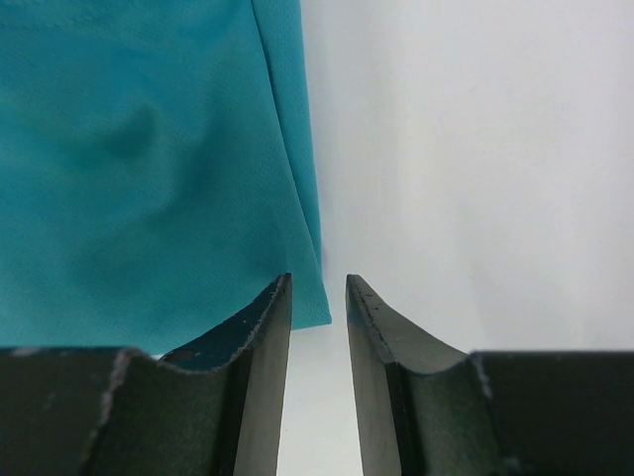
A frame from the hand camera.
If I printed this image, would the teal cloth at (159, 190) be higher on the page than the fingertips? yes
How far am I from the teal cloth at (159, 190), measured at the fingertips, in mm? 72 millimetres
